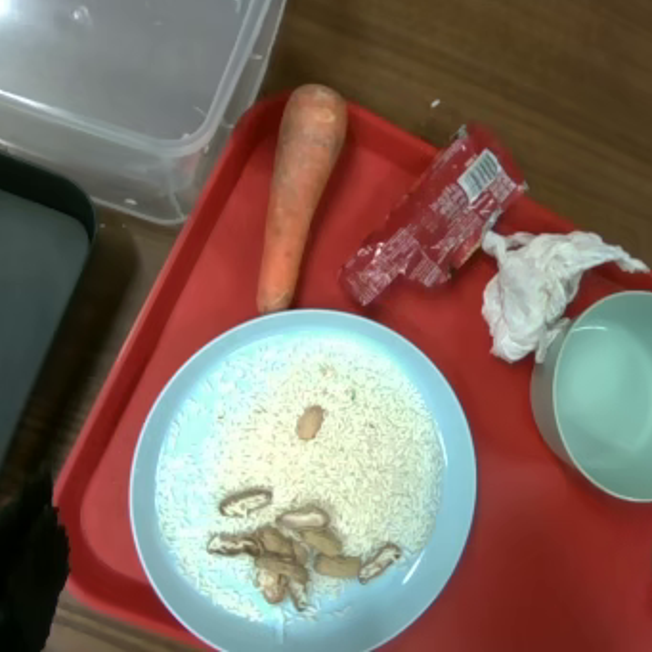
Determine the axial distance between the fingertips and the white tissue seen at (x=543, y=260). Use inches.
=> Roughly 11 inches.
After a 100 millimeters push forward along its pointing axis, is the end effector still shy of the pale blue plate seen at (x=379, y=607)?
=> Yes.
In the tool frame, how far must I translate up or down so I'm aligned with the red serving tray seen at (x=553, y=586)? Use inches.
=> The gripper's vertical error to the red serving tray seen at (x=553, y=586), expressed in its own frame, is 10 inches down.
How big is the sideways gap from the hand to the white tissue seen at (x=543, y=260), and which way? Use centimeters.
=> Roughly 11 centimeters to the right.
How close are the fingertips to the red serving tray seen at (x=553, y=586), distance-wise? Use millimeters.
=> Something like 334 millimeters.
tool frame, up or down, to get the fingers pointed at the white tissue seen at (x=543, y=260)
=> For pointing at the white tissue seen at (x=543, y=260), the required vertical shift in the gripper frame is down.
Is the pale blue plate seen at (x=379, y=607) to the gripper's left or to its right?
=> For the pale blue plate seen at (x=379, y=607), it's right.
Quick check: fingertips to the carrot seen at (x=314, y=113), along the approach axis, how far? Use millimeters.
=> The carrot seen at (x=314, y=113): 272 millimeters.
